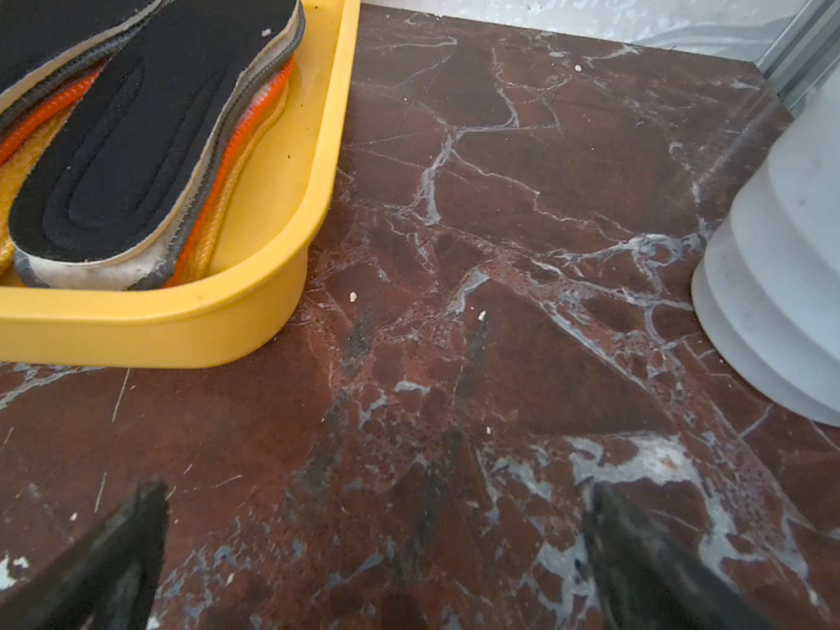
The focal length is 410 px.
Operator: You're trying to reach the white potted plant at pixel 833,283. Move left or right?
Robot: right
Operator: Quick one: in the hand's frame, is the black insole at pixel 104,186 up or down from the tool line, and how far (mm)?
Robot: up: 38
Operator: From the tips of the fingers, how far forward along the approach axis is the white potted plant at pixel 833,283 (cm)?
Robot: 6
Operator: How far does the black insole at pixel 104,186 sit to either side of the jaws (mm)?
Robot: left: 112
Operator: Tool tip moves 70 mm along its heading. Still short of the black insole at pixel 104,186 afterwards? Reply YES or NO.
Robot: YES.
